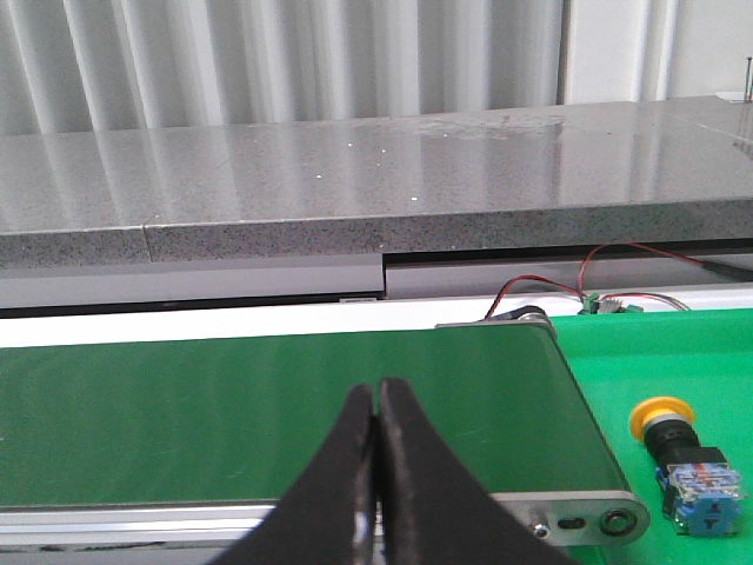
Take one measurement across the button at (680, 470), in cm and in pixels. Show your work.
Actual size: about 3.8 cm
Edges: (656, 480), (723, 454)
Size in pixels = sqrt((723 - 656)^2 + (480 - 454)^2) = 72 px
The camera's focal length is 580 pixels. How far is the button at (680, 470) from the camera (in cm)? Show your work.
Distance = focal length * actual size / size in pixels = 580 * 3.8 / 72 = 30.6 cm
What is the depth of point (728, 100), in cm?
99.3
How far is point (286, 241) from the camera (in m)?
0.553
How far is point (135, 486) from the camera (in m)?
0.277
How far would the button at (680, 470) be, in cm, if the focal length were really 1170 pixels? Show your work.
Distance = focal length * actual size / size in pixels = 1170 * 3.8 / 72 = 61.8 cm
